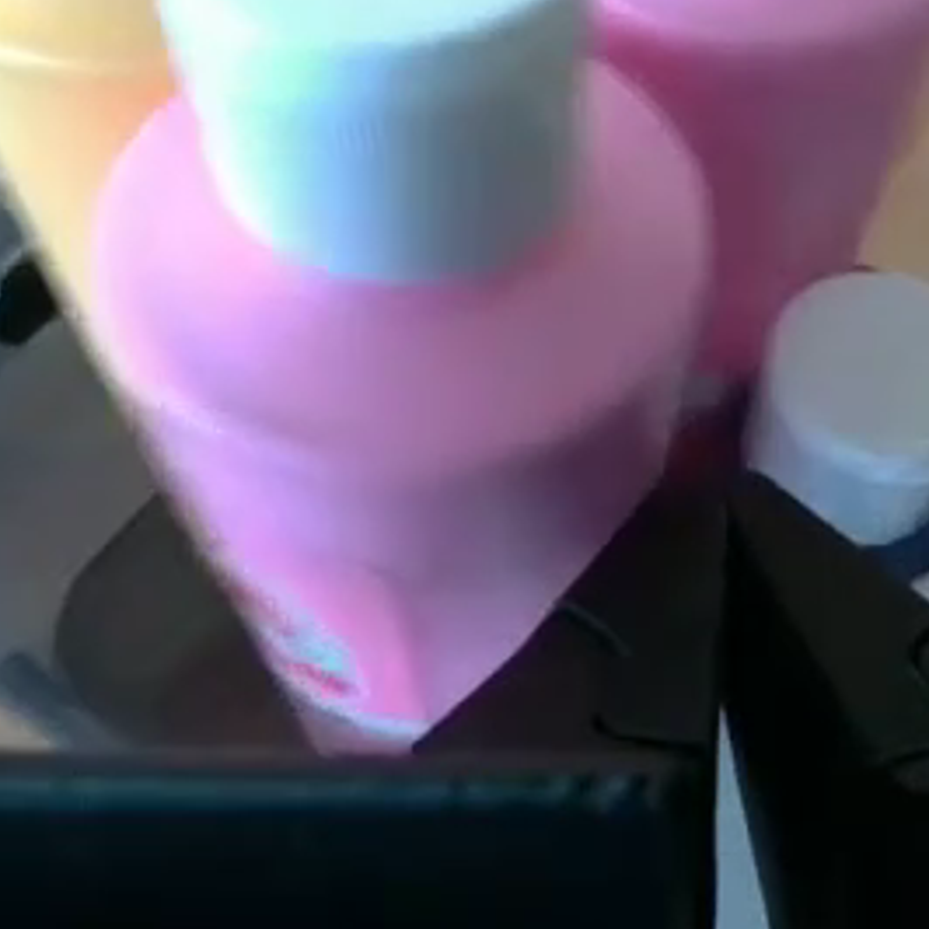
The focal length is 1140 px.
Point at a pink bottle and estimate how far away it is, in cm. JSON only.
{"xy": [403, 225], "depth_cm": 7.7}
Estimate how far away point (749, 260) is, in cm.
13.4
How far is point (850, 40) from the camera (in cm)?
11.2
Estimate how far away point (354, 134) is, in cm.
7.0
